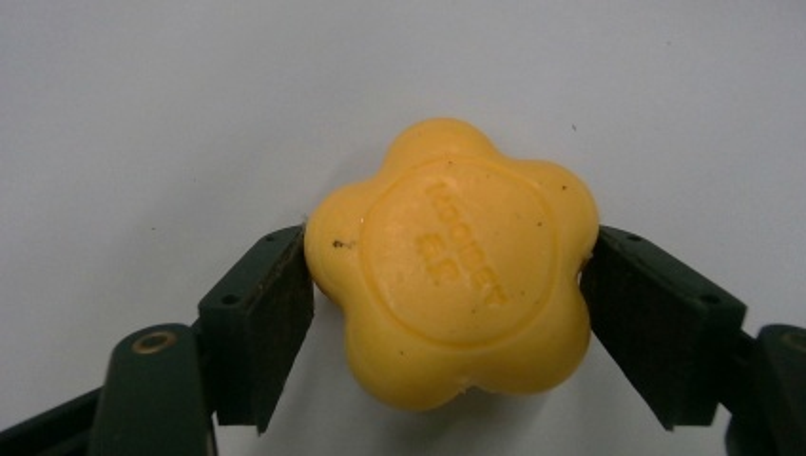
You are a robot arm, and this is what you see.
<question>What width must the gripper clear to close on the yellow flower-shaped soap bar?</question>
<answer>54 mm</answer>
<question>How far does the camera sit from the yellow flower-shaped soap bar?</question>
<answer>84 mm</answer>
